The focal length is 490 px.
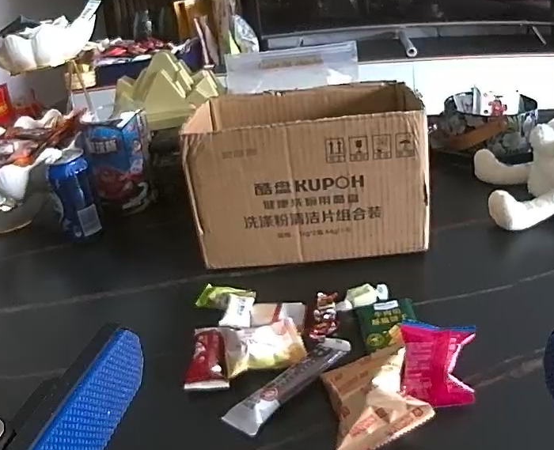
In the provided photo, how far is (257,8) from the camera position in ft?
5.74

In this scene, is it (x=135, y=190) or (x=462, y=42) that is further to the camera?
(x=462, y=42)

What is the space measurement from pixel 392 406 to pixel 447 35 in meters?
1.75

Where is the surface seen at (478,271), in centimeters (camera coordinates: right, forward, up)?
(19.5, 44.7, -4.8)

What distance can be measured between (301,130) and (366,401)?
0.24 m

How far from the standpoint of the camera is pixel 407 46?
1.59 m

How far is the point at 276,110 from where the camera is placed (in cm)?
56.4

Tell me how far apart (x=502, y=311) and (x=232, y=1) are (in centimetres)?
165.9

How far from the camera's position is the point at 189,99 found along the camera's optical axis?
72.0 centimetres

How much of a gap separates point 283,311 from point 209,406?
11.5cm

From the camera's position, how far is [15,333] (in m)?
0.46

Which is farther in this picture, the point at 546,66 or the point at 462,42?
the point at 462,42

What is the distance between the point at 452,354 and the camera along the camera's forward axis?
0.32 metres

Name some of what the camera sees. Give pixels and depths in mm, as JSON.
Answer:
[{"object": "grey stick packet", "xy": [286, 387], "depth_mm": 346}, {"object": "orange packet", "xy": [377, 407], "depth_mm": 296}, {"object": "pink packet", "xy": [436, 360], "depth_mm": 320}, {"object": "open cardboard box", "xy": [313, 174], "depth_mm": 446}]

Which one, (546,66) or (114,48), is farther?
(114,48)

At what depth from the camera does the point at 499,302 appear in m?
0.40

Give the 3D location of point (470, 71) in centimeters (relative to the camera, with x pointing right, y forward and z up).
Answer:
(64.3, 148.4, 51.2)

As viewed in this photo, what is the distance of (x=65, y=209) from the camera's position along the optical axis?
586 mm
